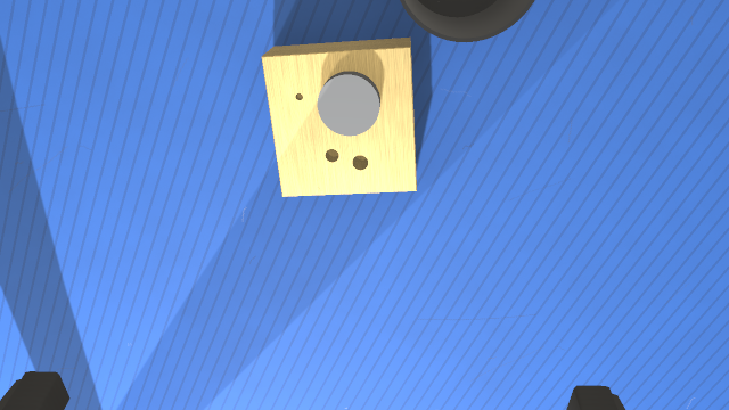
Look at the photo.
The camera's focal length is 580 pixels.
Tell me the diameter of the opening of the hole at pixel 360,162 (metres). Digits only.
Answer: 0.01
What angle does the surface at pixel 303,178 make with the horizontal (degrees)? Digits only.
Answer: 0
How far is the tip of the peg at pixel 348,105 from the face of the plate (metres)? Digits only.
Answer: 0.01
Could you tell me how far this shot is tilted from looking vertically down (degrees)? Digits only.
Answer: 25
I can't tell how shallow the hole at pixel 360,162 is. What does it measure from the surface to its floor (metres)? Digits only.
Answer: 0.02
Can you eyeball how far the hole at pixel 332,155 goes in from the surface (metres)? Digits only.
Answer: 0.01
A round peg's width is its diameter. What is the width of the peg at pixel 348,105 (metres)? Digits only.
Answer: 0.04
